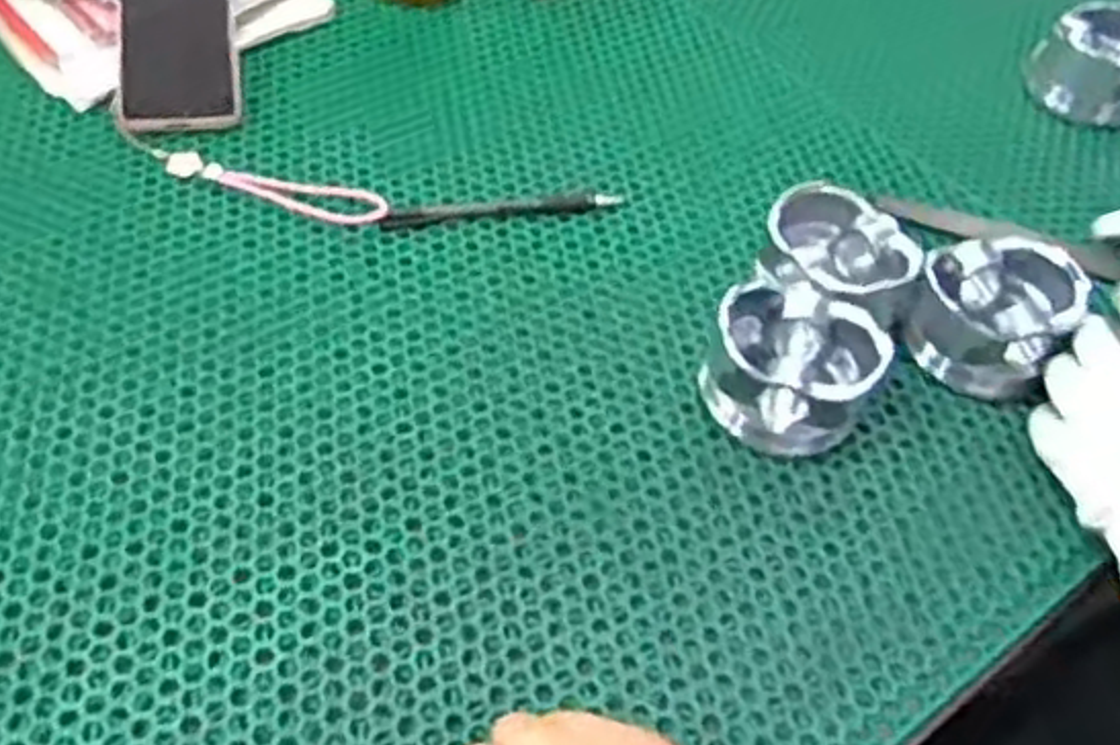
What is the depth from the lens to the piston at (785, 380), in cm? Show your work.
Edges: (717, 311), (878, 393)
Real size across the line of sight ≈ 9.7 cm
Apparent size = √((878 - 717)² + (393 - 311)²) = 181 px
Focal length ≈ 1160 px
Depth = focal length · real size / apparent size = 1160 · 9.7 / 181 = 62.2 cm
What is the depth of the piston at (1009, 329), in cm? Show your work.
Edges: (904, 320), (1084, 319)
Real size across the line of sight ≈ 10.1 cm
Apparent size = √((1084 - 904)² + (320 - 319)²) = 180 px
Depth = focal length · real size / apparent size = 1160 · 10.1 / 180 = 65.1 cm
